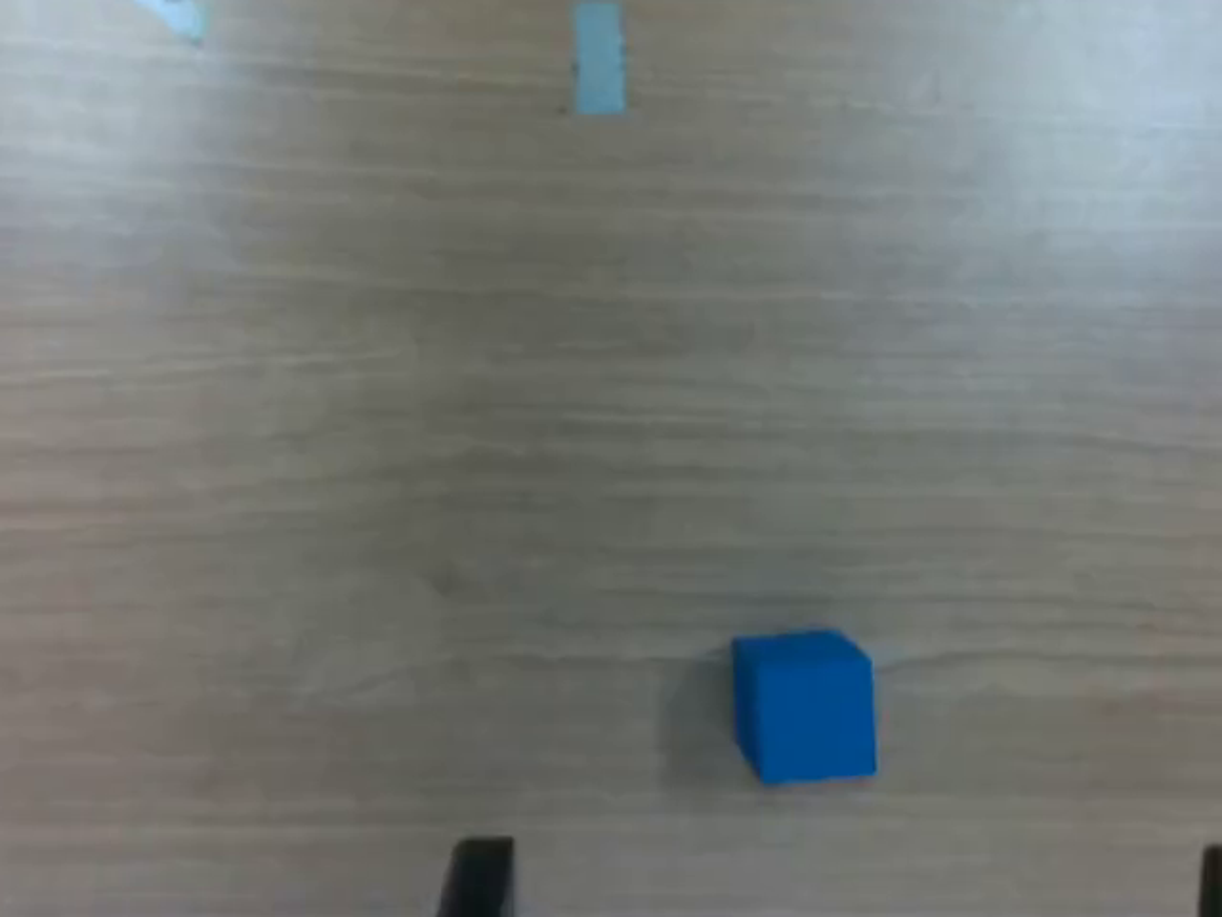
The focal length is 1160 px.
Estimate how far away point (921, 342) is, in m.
0.272
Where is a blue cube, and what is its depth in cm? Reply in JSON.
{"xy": [804, 686], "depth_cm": 24.8}
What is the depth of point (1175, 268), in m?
0.279
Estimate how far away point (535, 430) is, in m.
0.261
